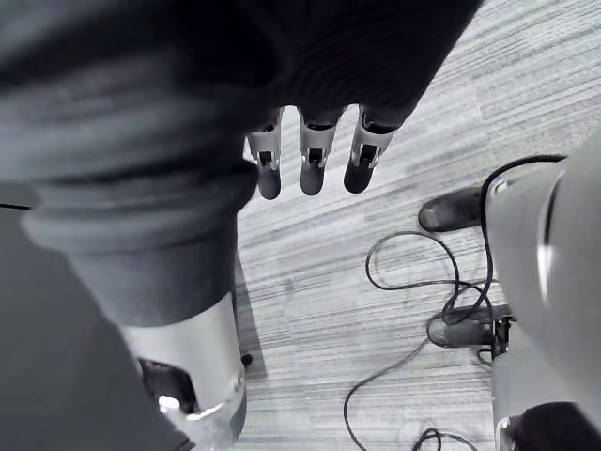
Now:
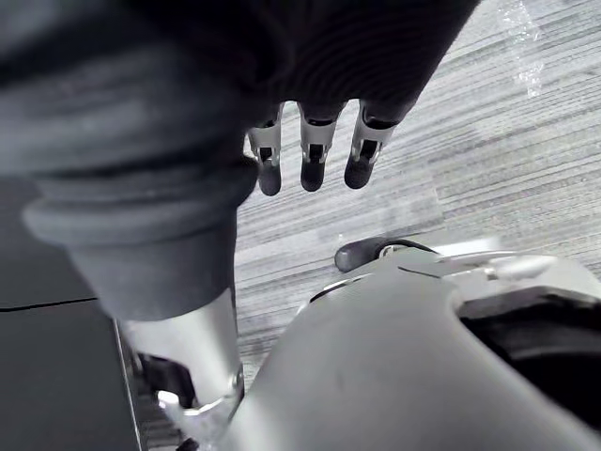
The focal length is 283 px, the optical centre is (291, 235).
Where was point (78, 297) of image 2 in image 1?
hidden
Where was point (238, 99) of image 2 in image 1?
on the gripper
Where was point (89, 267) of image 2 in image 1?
on the gripper
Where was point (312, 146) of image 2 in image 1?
on the gripper
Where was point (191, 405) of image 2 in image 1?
on the gripper
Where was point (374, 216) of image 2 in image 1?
[411, 145]
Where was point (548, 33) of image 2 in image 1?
out of view
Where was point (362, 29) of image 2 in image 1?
on the gripper
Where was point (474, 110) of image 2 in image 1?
[523, 20]
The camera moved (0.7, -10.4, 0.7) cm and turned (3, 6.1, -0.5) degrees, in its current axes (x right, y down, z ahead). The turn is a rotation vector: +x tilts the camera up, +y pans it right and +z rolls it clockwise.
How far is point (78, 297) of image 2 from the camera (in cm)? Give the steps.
In image 1: hidden, so can't triangulate
Estimated depth ≈ 43.3 cm
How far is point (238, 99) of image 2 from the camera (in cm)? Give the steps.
In image 1: it moves with the camera, so can't triangulate
Estimated depth ≈ 5.1 cm
